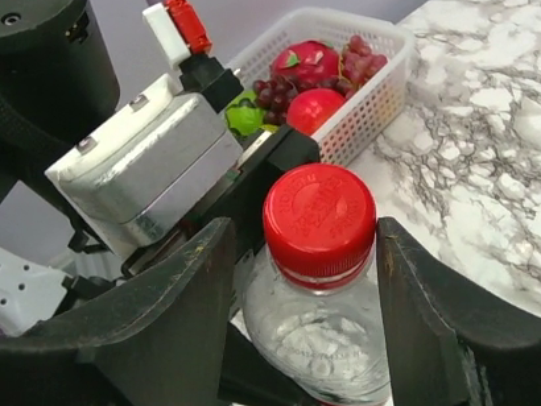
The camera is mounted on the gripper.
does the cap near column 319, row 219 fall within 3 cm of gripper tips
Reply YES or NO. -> YES.
